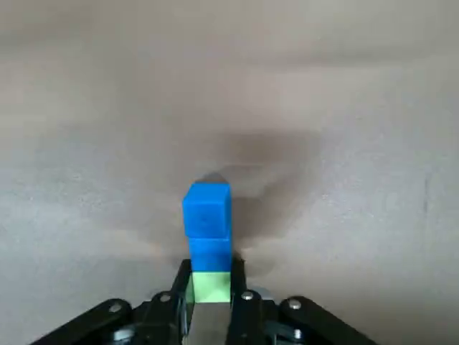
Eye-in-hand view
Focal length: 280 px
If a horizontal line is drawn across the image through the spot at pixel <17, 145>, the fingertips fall below it.
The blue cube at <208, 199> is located 6cm from the end effector's fingertips.
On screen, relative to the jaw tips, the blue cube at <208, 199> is higher.
